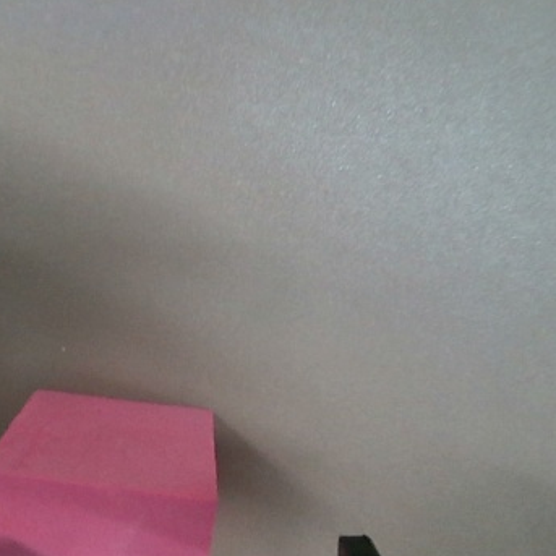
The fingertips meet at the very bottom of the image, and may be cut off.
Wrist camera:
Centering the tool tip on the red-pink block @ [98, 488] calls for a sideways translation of 1.2 cm to the left.
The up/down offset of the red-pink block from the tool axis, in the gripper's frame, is 2.1 cm up.
